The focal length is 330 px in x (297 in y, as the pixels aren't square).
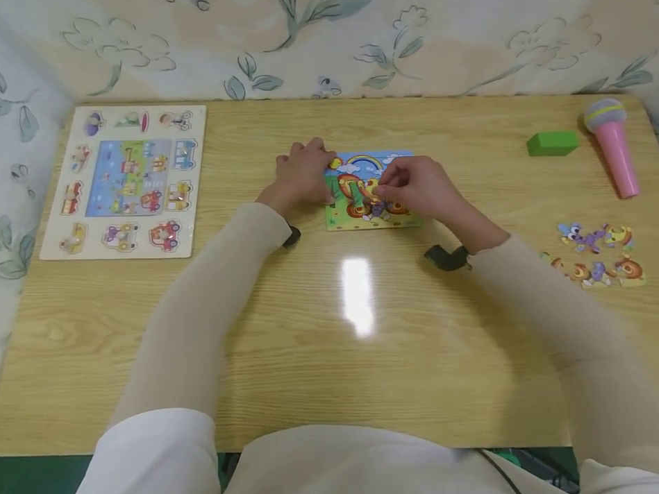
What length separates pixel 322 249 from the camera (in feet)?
1.62

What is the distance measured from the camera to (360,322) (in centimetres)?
208.1

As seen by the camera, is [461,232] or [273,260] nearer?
[461,232]

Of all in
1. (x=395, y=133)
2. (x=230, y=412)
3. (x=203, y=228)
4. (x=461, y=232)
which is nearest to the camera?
(x=461, y=232)

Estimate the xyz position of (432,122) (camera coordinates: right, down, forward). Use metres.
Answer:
(0.176, -0.237, 0.561)

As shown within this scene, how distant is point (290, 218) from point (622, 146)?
53.8 centimetres

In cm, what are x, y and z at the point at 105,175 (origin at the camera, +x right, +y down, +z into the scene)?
(-35.9, -12.7, 51.5)

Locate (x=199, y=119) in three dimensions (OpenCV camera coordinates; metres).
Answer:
(-0.220, -0.240, 0.547)

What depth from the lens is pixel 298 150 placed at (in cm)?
48.5

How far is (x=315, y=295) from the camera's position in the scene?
1.546 ft

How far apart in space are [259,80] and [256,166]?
0.15 m

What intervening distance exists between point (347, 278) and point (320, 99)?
177.1 cm

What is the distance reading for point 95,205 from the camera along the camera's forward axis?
500mm

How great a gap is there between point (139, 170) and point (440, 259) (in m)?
0.49

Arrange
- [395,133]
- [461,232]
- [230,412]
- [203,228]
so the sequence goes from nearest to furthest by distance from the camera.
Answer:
1. [461,232]
2. [230,412]
3. [203,228]
4. [395,133]

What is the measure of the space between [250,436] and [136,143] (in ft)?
1.71

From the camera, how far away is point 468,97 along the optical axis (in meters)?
0.58

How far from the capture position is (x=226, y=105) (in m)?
0.56

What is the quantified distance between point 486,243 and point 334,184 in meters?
0.25

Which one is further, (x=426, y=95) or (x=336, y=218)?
(x=426, y=95)

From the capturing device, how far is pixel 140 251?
480 millimetres

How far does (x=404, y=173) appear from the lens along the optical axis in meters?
0.44

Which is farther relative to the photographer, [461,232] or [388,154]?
[388,154]
